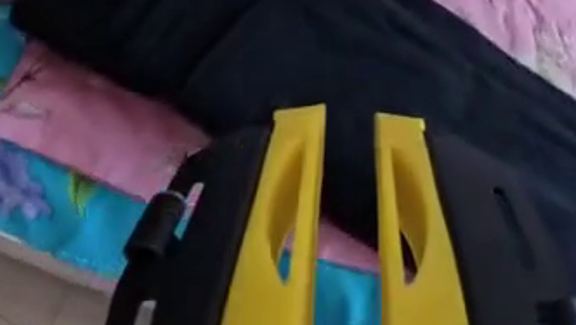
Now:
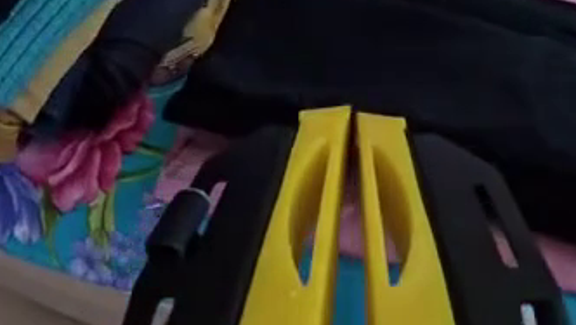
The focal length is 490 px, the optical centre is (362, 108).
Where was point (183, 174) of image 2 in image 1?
[18, 110]
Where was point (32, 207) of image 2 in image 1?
out of view
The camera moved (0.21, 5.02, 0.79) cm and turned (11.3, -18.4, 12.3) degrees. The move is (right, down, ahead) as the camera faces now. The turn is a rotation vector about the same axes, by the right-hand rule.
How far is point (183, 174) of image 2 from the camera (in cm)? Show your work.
Match in image 1: (18, 110)
Lens distortion: too large to triangulate
Depth by eye ≈ 28.8 cm
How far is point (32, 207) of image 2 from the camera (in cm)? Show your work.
Match in image 1: out of view, so can't triangulate
Depth by eye ≈ 30.7 cm
